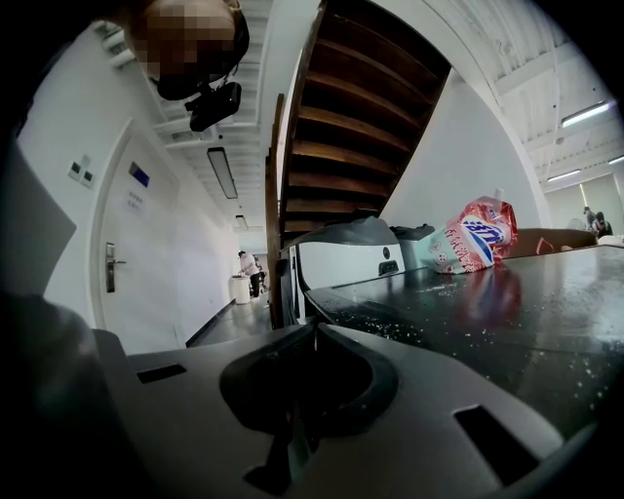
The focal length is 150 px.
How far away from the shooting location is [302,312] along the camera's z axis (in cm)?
66.1

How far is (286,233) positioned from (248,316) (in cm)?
253.5

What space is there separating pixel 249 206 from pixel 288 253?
3.650m

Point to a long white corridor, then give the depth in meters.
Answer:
[211,293], 2.667 meters

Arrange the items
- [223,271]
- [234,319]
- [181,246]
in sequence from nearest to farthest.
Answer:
[181,246]
[234,319]
[223,271]

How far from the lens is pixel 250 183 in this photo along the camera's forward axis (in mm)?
2850

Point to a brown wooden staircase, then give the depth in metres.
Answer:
(342, 126), 0.999 metres

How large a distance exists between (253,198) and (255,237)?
2.423 metres

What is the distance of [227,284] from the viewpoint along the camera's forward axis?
3.922m

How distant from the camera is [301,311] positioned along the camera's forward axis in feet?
2.202

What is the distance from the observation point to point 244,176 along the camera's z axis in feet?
8.512

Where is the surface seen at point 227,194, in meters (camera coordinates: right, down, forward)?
(-1.629, -1.023, 2.481)

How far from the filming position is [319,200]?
1636 millimetres

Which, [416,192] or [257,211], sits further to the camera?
[257,211]

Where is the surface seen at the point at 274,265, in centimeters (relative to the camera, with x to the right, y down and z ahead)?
(-47.0, 20.4, 172.5)

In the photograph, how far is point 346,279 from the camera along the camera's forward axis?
53.6 centimetres

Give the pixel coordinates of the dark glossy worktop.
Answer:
(487,321)

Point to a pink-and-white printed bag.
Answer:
(478, 240)

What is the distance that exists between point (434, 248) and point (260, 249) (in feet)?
19.138

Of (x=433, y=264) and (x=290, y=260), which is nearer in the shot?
(x=433, y=264)

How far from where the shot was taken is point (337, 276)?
546 millimetres
